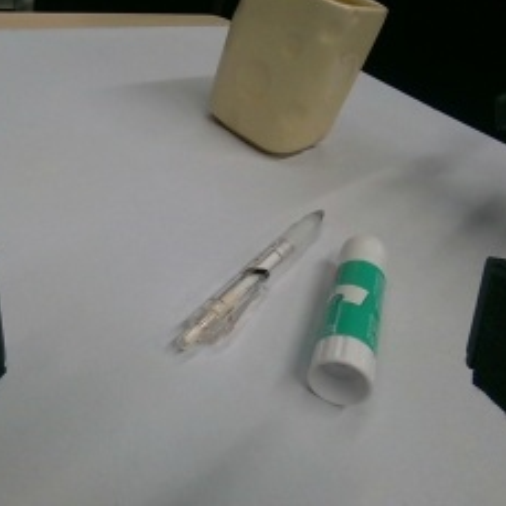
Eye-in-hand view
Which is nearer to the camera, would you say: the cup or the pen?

the pen

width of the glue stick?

approx. 0.022 meters

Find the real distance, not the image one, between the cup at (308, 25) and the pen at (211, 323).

approx. 0.207 meters

